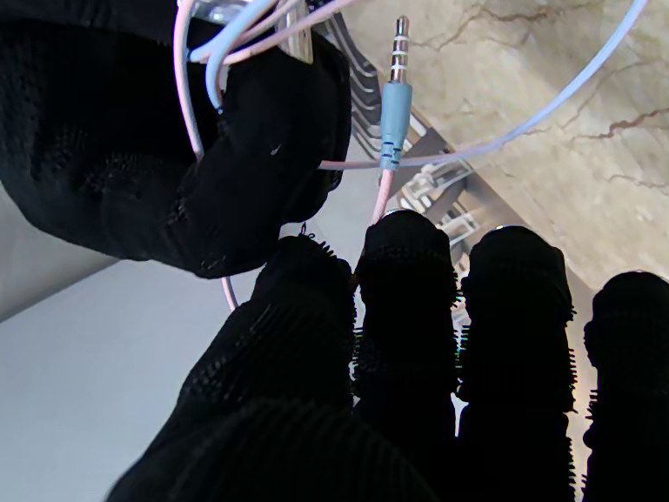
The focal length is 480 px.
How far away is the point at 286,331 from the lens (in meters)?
0.078

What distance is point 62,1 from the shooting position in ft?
0.328

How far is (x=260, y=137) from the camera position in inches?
3.73

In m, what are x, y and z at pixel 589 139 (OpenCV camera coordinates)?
(0.182, -0.080, 0.318)

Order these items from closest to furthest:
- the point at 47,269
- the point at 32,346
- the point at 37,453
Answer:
the point at 37,453, the point at 32,346, the point at 47,269

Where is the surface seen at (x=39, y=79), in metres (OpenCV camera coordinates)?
(-0.068, -0.040, 0.120)

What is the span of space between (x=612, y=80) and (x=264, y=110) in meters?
0.257

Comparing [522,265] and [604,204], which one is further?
[604,204]

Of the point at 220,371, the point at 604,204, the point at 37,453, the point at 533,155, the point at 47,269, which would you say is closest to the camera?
the point at 220,371

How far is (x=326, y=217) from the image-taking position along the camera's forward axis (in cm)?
70.9

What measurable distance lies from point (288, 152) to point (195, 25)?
0.097 feet

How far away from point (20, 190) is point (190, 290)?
22.71 inches

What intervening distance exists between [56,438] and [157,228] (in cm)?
63.3

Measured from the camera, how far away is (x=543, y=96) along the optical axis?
34.5cm

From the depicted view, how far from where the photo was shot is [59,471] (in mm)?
598

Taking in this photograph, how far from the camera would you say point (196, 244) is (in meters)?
0.107

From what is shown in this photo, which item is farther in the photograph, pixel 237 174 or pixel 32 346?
pixel 32 346

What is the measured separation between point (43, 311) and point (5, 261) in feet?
0.536

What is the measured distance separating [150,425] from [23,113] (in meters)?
0.541

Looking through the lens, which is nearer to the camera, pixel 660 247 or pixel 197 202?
pixel 197 202

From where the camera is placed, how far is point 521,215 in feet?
1.730

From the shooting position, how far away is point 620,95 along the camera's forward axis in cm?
26.2

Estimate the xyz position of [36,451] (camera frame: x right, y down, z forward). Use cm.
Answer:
(-35.1, 24.0, 62.4)
